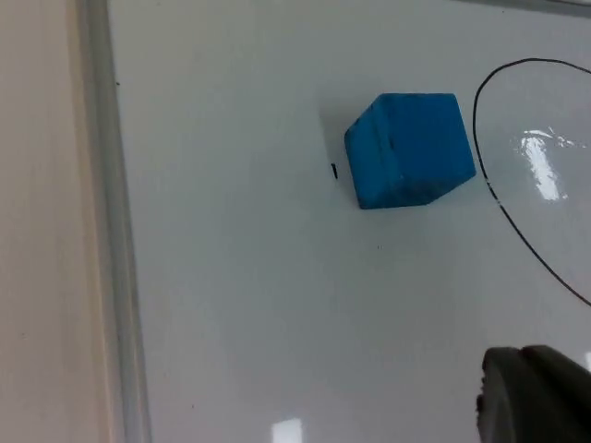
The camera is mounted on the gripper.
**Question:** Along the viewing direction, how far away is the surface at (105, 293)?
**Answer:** Estimated at 28.1 cm.

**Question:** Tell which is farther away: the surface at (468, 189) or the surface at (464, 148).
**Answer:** The surface at (468, 189) is further.

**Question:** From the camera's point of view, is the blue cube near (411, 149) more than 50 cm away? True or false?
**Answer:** False

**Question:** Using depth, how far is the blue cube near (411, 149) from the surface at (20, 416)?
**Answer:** Just about 23.4 cm.

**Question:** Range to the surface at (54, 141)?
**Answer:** 29.7 cm, roughly.

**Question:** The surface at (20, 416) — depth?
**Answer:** Around 25.0 cm.

